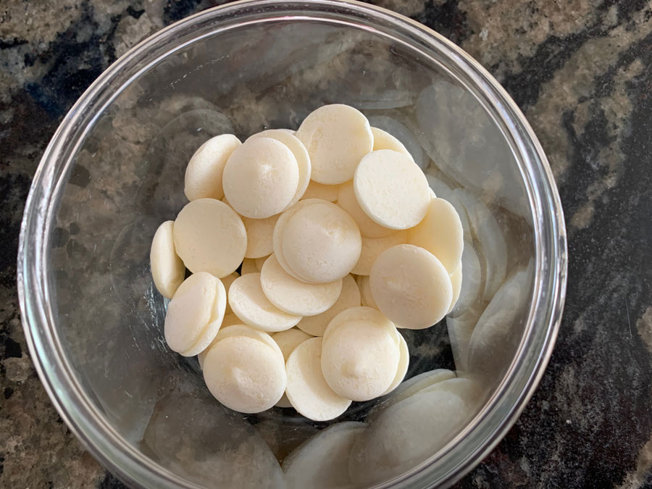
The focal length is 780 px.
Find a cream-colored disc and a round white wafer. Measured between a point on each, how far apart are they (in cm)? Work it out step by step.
Cream-colored disc: pixel (195, 314), depth ≈ 24.8 cm
Round white wafer: pixel (410, 286), depth ≈ 24.6 cm
Difference in the image plane ≈ 6.9 cm
Depth difference = 24.8 − 24.6 = 0.2 cm
Total distance = √(difference in the image plane² + depth difference²) = √(6.9² + 0.2²) = 6.9 cm
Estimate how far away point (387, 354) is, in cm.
25.4
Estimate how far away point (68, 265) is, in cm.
26.8
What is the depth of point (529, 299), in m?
0.26
